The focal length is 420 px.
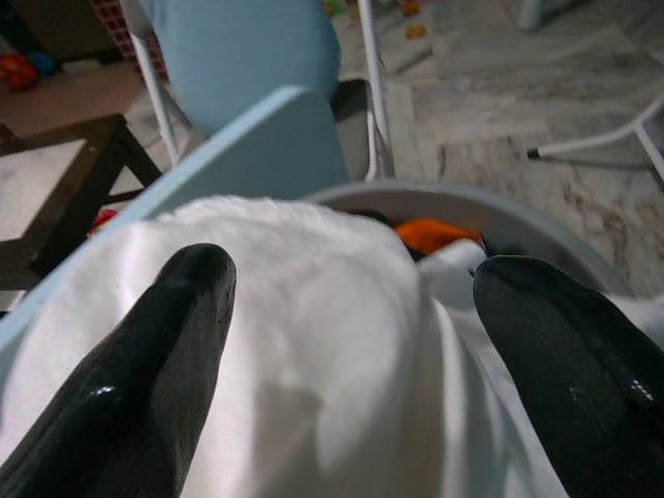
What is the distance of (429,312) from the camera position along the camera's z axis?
0.15 meters

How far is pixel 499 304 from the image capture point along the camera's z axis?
0.311ft

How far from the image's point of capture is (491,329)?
100mm

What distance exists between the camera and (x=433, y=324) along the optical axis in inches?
5.91

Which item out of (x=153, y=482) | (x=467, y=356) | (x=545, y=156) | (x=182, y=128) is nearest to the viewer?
(x=153, y=482)

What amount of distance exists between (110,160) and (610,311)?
3.094 feet

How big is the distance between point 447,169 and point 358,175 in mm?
562

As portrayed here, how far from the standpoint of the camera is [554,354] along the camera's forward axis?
0.07 meters

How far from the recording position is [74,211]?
2.460 ft

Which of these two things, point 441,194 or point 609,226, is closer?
point 441,194

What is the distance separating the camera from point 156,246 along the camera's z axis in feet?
0.57

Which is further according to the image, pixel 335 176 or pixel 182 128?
pixel 182 128

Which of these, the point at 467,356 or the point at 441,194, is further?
the point at 441,194

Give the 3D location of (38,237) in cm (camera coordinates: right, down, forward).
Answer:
(-50.1, -2.0, 70.6)

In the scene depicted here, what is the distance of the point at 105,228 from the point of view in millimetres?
330

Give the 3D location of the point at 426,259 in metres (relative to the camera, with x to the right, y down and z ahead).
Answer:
(0.047, 0.006, 0.216)

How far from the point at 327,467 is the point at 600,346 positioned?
74mm

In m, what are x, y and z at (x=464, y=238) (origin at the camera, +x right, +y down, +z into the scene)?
(0.110, -0.009, 0.357)

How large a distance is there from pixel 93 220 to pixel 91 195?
48 millimetres

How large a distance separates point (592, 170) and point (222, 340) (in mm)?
1189

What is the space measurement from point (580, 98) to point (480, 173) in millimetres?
414

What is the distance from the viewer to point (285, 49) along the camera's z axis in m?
0.70

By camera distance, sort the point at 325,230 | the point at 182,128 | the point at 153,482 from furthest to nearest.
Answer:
the point at 182,128 → the point at 325,230 → the point at 153,482
